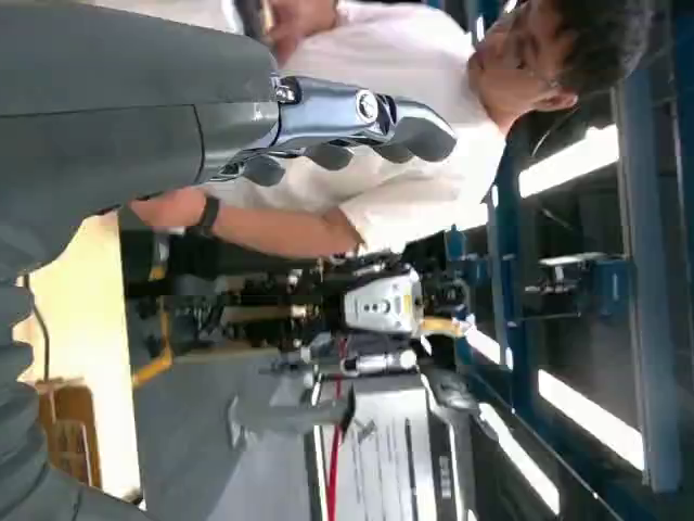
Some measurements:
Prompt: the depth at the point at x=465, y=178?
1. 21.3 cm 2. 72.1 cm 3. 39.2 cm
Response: 2

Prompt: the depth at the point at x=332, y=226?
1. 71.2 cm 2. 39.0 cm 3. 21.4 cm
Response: 1

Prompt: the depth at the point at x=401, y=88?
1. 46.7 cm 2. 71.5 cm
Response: 2

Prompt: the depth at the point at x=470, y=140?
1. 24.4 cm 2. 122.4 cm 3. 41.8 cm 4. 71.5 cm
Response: 4

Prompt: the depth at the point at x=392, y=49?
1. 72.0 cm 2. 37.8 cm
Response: 1

